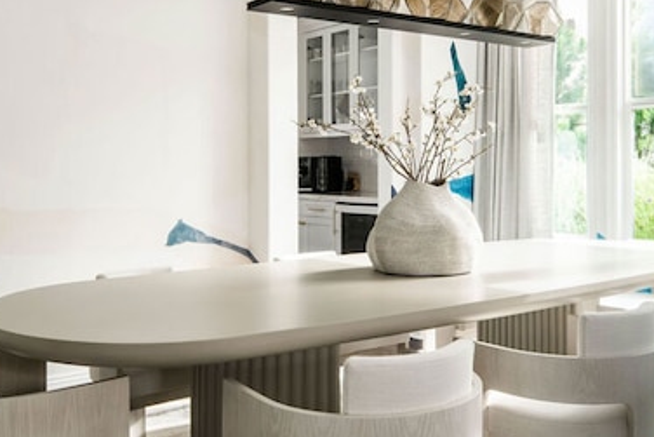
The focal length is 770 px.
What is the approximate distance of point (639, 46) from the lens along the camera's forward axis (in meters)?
4.35

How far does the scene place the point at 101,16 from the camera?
3.72 m

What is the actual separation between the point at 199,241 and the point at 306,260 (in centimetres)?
146

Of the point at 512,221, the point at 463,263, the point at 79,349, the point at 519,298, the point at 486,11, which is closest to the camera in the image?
the point at 79,349

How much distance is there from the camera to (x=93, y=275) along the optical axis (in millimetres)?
3753

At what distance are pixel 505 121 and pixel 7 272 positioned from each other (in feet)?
9.76

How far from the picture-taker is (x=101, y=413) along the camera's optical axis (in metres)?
1.66

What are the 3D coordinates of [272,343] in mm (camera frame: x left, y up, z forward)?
(109, -249, 1567)

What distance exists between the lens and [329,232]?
594 cm

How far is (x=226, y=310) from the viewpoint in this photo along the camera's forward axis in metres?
1.79

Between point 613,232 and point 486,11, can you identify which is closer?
point 486,11

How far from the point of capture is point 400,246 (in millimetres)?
2314

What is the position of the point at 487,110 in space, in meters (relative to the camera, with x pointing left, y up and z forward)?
(-1.04, 0.70, 4.96)

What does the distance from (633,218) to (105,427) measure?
11.7 feet

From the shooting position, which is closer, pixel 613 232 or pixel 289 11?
pixel 289 11

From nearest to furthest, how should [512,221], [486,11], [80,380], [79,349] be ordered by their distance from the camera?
[79,349], [486,11], [80,380], [512,221]

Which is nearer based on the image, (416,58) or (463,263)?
(463,263)

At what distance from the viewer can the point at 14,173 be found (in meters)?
3.53

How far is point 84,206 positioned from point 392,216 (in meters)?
1.94

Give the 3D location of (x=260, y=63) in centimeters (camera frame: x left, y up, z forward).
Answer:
(36, 84, 418)

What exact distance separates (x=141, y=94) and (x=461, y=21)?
5.61 feet

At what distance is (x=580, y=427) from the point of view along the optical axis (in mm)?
1928

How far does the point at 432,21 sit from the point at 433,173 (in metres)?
2.12
